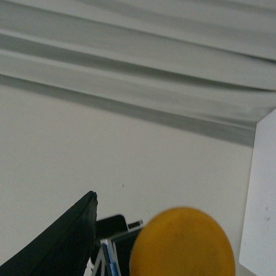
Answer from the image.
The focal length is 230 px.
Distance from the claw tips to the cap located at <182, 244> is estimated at 2.4 centimetres.
